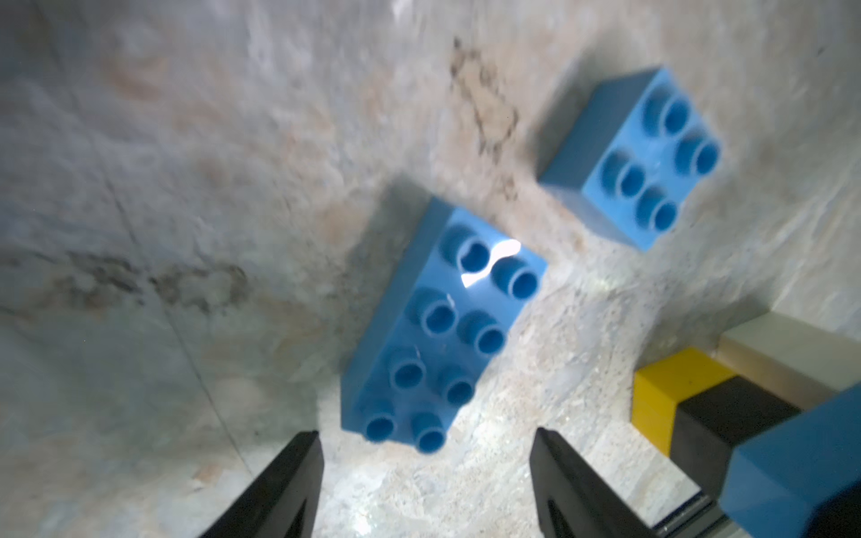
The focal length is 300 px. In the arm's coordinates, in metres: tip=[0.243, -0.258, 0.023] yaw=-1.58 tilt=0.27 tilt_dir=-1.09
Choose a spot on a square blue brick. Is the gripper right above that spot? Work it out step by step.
Square blue brick: at (638, 152)
Going straight down, the gripper lands at: (415, 408)
Gap right in the picture ≈ 0.055 m
Gap up in the picture ≈ 0.081 m
Picture right, in the arm's axes = (cos(yaw), sin(yaw)) = (cos(-1.58), sin(-1.58)) = (-0.009, -1.000)
Picture up, in the arm's axes = (-sin(yaw), cos(yaw)) = (1.000, -0.009)
Move = gap right · picture right + gap up · picture up = 0.055 · (-0.009, -1.000) + 0.081 · (1.000, -0.009) = (0.081, -0.056) m
Target = tip + move = (0.243, -0.258) + (0.081, -0.056) = (0.324, -0.314) m
Distance to move = √(0.081² + (-0.056)²) = 0.098 m
Lined up (within 0.02 m)? 0.098 ≥ 0.02, so no
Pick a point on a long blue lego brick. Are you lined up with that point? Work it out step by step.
Long blue lego brick: at (778, 471)
Going straight down, the gripper lands at: (415, 408)
Gap right in the picture ≈ 0.103 m
Gap up in the picture ≈ -0.005 m
Picture right, in the arm's axes = (cos(yaw), sin(yaw)) = (cos(-1.58), sin(-1.58)) = (-0.009, -1.000)
Picture up, in the arm's axes = (-sin(yaw), cos(yaw)) = (1.000, -0.009)
Move = gap right · picture right + gap up · picture up = 0.103 · (-0.009, -1.000) + (-0.005) · (1.000, -0.009) = (-0.006, -0.103) m
Target = tip + move = (0.243, -0.258) + (-0.006, -0.103) = (0.237, -0.361) m
Distance to move = √((-0.006)² + (-0.103)²) = 0.103 m
Lined up (within 0.02 m)? 0.103 ≥ 0.02, so no
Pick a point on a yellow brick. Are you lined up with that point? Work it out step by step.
Yellow brick: at (686, 374)
Going straight down, the gripper lands at: (415, 408)
Gap right in the picture ≈ 0.114 m
Gap up in the picture ≈ -0.001 m
Picture right, in the arm's axes = (cos(yaw), sin(yaw)) = (cos(-1.58), sin(-1.58)) = (-0.009, -1.000)
Picture up, in the arm's axes = (-sin(yaw), cos(yaw)) = (1.000, -0.009)
Move = gap right · picture right + gap up · picture up = 0.114 · (-0.009, -1.000) + (-0.001) · (1.000, -0.009) = (-0.002, -0.114) m
Target = tip + move = (0.243, -0.258) + (-0.002, -0.114) = (0.241, -0.372) m
Distance to move = √((-0.002)² + (-0.114)²) = 0.114 m
Lined up (within 0.02 m)? 0.114 ≥ 0.02, so no
